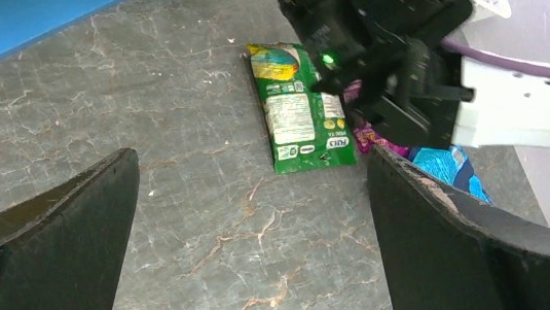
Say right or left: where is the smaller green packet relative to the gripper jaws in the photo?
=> Right
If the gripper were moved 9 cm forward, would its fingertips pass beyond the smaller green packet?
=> No
